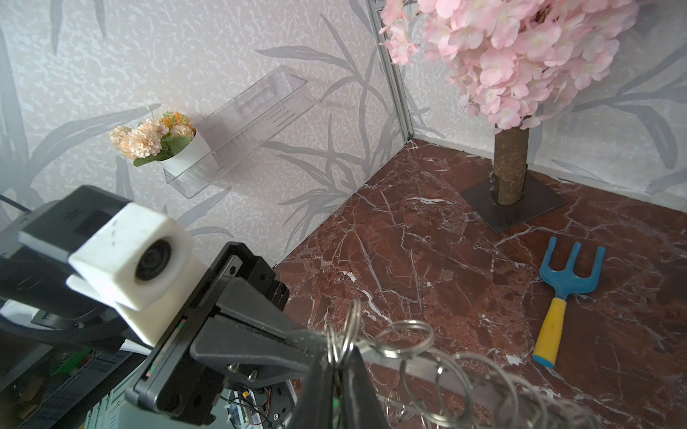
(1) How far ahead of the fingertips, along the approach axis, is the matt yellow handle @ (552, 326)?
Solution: about 201 mm
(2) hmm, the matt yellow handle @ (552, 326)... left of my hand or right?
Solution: right
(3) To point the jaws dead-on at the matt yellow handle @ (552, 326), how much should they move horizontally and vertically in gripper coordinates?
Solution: right: 332 mm, down: 220 mm
